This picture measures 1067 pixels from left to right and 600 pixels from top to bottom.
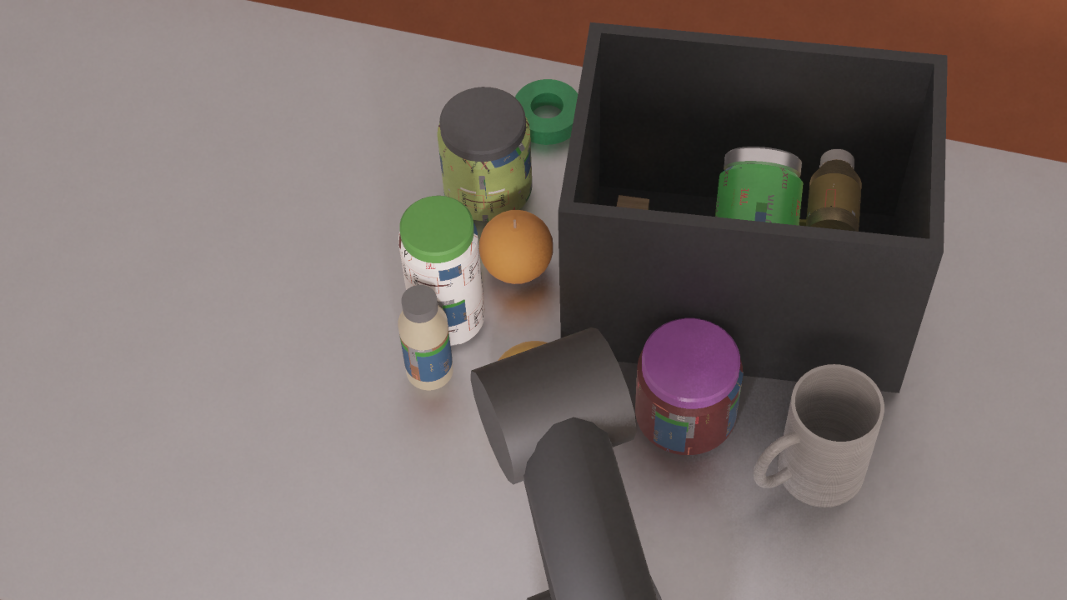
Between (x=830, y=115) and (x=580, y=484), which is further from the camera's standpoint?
(x=830, y=115)

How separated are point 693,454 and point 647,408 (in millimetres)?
66

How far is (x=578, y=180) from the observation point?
54.16 inches

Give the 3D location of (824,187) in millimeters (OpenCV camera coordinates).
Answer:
(251, -97, 1467)

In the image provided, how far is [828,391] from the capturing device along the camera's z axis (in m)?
1.415

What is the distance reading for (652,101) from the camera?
1.506m

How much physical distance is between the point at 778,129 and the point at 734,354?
0.227 m

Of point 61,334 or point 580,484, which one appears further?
point 61,334

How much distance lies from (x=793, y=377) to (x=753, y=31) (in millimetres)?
659

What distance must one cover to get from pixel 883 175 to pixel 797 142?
8.8 cm

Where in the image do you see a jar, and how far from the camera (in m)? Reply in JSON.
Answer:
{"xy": [485, 152], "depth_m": 1.519}

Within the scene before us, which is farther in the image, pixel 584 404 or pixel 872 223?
pixel 872 223

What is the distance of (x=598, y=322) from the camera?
4.825 feet

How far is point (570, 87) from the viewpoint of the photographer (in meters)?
1.668

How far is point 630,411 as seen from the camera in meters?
1.122

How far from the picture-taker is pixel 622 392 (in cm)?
111.6

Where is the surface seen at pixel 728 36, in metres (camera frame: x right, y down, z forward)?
(0.164, -0.222, 1.435)

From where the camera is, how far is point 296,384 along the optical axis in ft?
4.974
